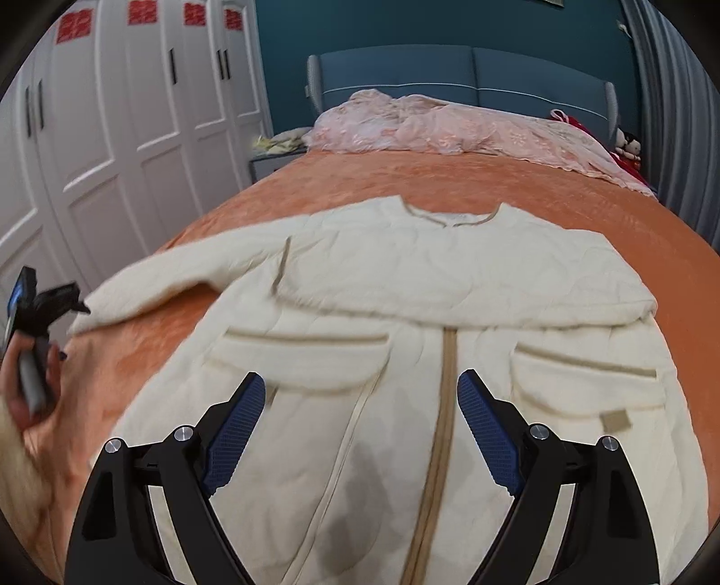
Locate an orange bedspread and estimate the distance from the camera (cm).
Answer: (404,180), 67 cm
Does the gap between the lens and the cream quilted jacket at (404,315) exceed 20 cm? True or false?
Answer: true
